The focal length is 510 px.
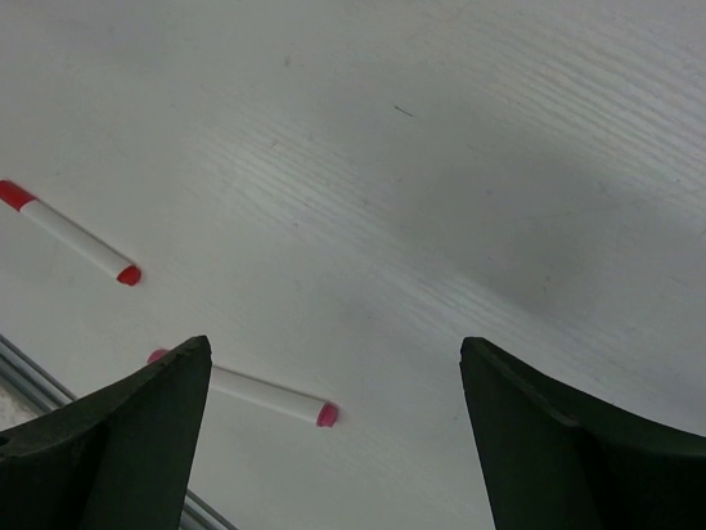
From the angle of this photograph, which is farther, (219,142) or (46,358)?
(46,358)

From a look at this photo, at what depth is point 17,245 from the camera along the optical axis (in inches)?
13.21

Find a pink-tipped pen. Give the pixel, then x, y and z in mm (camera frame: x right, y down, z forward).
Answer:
[265, 398], at (-49, 74, 278)

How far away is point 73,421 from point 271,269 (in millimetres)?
183

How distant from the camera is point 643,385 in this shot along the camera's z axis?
212 mm

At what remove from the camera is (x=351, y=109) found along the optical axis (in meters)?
0.23

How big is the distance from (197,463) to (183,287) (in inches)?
4.60

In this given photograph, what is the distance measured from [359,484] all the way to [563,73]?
0.22m

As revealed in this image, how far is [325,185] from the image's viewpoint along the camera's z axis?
24.5 cm

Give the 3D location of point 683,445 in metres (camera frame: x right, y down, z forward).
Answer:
(0.045, 0.024, 0.068)

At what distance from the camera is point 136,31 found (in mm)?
265

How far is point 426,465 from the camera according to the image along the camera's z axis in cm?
25.8

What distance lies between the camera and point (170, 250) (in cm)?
28.8

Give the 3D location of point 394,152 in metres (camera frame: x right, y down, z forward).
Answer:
(0.018, -0.051, 0.229)

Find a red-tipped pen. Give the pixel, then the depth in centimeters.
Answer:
[63,232], 30.8 centimeters

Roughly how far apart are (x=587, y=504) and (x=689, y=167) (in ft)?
0.54

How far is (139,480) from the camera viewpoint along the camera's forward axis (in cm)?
9.5

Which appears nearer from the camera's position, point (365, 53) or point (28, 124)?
point (365, 53)

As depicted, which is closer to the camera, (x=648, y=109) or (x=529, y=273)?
(x=648, y=109)
